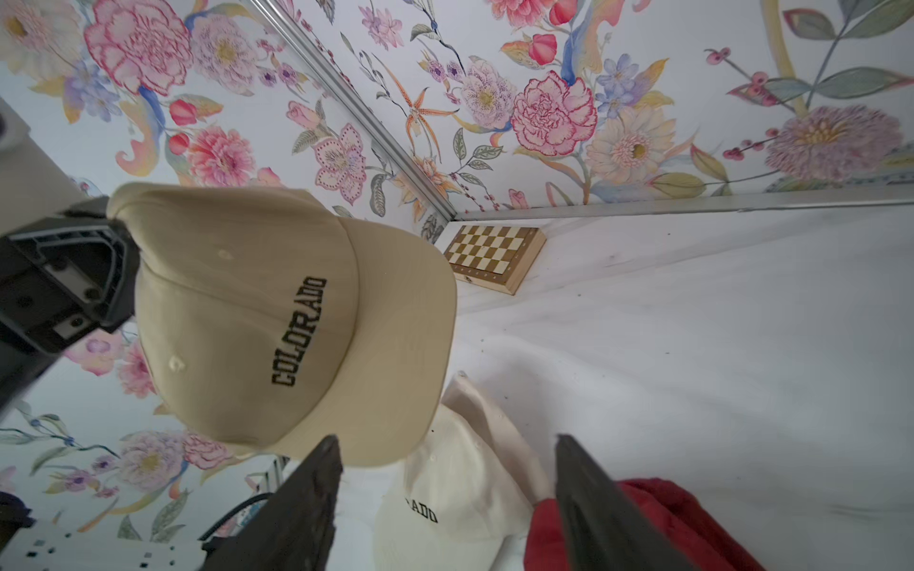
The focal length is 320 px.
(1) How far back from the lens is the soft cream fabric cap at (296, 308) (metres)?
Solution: 0.188m
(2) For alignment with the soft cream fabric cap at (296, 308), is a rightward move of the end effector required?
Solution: No
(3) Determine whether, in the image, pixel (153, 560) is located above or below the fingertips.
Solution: Below
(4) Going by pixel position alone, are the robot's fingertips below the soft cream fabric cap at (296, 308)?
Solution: Yes
